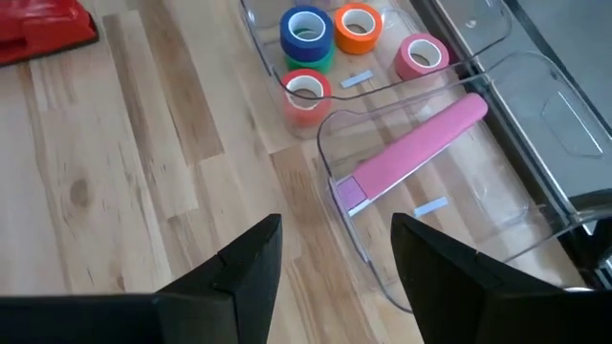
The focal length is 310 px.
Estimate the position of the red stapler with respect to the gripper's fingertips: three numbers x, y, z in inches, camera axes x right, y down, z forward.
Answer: (-11.7, -7.0, 9.0)
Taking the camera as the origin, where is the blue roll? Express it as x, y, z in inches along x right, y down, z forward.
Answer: (-0.1, -6.8, 14.2)
